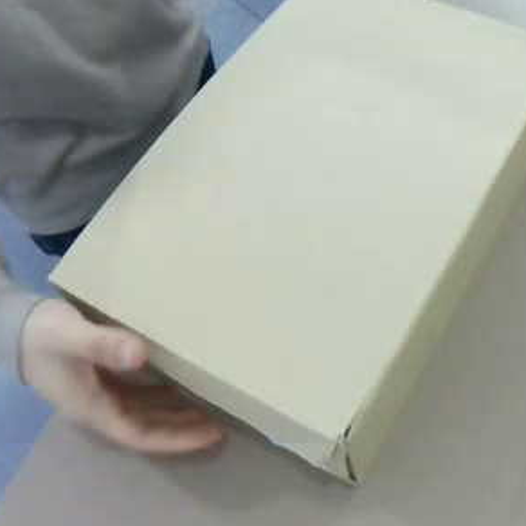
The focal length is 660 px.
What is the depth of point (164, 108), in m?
0.641
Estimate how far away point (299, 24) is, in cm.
45.2
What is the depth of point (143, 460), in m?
0.461
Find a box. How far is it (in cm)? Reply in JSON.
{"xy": [323, 202], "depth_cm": 38.8}
